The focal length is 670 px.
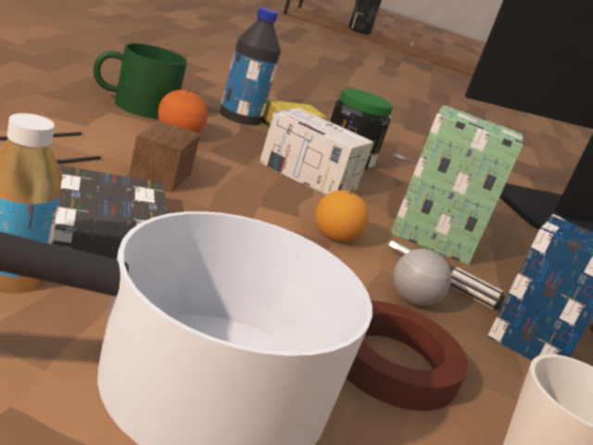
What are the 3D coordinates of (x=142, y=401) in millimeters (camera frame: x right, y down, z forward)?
(-92, 107, 399)

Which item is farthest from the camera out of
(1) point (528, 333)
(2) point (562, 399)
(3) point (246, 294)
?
(1) point (528, 333)

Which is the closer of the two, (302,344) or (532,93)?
(302,344)

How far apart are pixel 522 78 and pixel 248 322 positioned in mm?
619

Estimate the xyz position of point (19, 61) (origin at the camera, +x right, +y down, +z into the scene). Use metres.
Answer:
(-0.416, -0.242, 1.009)

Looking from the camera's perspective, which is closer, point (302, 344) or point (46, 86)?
point (302, 344)

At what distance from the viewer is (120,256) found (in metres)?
0.41

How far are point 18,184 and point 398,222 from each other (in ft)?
1.55

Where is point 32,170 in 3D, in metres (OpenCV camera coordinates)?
(-0.186, -0.037, 0.473)

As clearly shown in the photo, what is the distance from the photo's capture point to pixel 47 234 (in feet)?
1.65

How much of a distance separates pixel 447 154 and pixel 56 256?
0.51 m

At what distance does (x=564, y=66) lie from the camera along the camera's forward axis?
96.8 cm

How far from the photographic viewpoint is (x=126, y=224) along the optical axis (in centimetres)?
60.0

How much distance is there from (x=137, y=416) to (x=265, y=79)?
0.71 m

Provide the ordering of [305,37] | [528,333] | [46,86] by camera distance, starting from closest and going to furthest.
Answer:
[528,333] < [46,86] < [305,37]

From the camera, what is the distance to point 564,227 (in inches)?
25.09

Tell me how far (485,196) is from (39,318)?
1.659ft

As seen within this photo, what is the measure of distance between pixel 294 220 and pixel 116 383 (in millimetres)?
394

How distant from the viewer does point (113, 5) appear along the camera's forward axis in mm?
1594

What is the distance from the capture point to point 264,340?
1.770ft

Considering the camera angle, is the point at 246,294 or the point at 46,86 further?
the point at 46,86

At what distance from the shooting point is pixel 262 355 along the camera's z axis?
36.9 cm

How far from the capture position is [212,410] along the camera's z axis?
0.39 m
